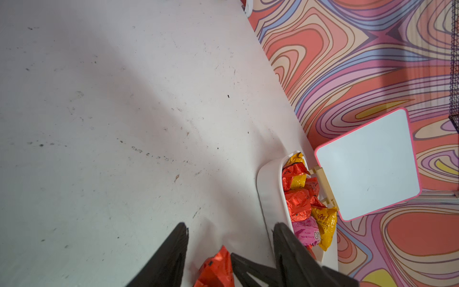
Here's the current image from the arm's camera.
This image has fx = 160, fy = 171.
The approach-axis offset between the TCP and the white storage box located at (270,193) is 6.9in.
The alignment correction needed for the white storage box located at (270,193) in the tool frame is 3.1in to the right and 5.5in down.
